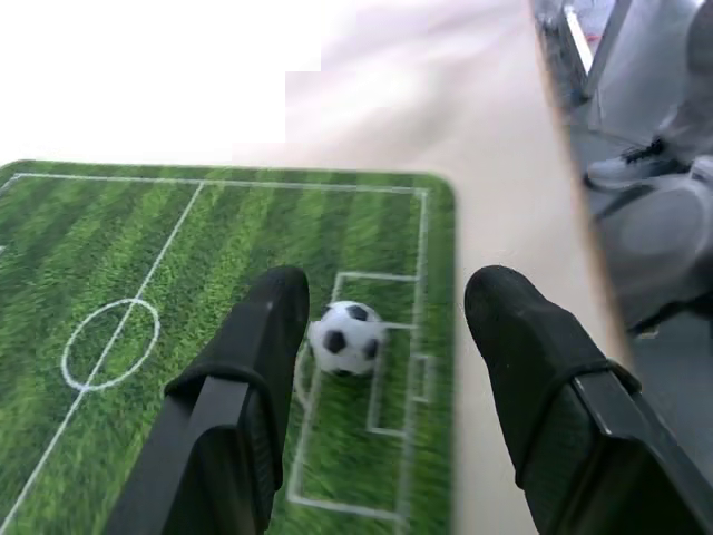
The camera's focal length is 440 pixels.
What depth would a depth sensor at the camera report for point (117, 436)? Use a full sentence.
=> The distance from the camera to point (117, 436) is 13.2 cm.
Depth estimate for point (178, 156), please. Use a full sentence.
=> As far as I can tell, point (178, 156) is 23.6 cm from the camera.
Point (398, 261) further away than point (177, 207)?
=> No
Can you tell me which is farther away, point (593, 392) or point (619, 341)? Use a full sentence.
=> In this photo, of point (593, 392) and point (619, 341), the more distant one is point (619, 341).
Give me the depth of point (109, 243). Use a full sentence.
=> Point (109, 243) lies at roughly 19.3 cm from the camera.
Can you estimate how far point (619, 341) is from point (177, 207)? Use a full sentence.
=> Going straight from point (177, 207) to point (619, 341) covers 18.7 cm.
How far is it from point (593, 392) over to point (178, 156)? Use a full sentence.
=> As the crow flies, point (593, 392) to point (178, 156) is 23.0 cm.
